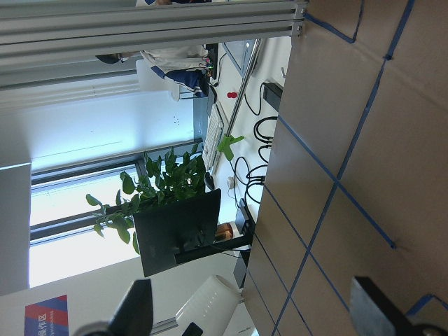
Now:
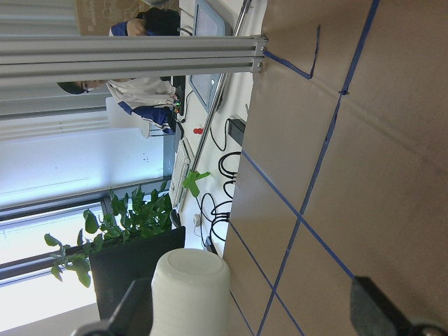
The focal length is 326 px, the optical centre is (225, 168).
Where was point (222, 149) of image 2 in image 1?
[257, 113]
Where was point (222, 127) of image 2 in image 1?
[257, 91]
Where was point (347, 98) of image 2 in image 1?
[391, 63]
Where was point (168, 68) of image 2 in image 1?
[208, 37]
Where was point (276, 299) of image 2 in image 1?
[310, 259]
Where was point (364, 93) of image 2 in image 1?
[410, 59]
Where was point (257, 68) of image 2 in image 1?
[296, 31]
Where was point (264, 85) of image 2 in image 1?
[303, 50]
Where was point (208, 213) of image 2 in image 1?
[243, 177]
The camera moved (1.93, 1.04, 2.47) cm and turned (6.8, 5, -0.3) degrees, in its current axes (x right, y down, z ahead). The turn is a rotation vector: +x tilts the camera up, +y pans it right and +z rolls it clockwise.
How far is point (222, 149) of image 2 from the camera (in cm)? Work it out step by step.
Match in image 1: (257, 113)
Lens distortion: small
Corrected for the turn = (257, 113) rotated by (-6.8, -5, 0.3) degrees = (228, 152)
Shift in x = 228 - 222 = 6 px, too small to triangulate
Estimated depth ≈ 104.8 cm
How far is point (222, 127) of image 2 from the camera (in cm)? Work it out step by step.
Match in image 1: (257, 91)
Lens distortion: small
Corrected for the turn = (257, 91) rotated by (-6.8, -5, 0.3) degrees = (228, 131)
Shift in x = 228 - 222 = 6 px, too small to triangulate
Estimated depth ≈ 102.3 cm
